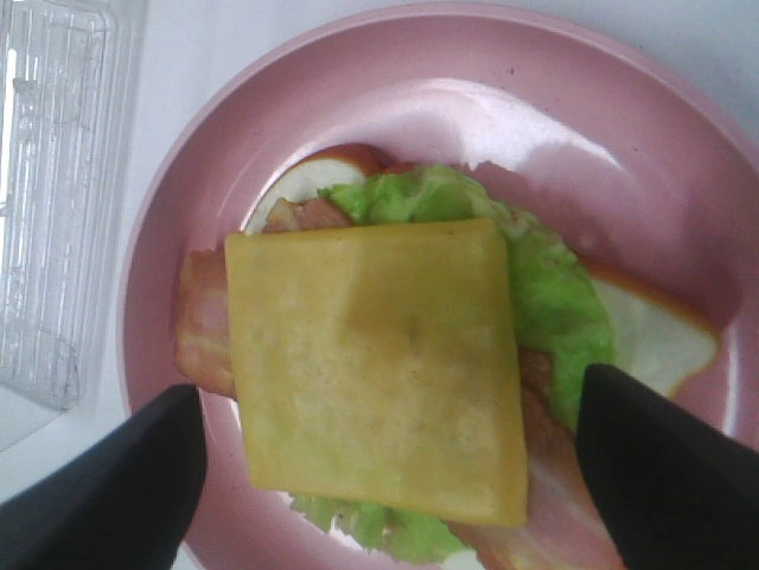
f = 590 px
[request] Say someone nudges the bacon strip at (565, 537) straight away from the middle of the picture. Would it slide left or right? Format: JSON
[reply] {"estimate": "right"}
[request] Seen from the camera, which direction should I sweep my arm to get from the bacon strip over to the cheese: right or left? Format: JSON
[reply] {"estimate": "left"}
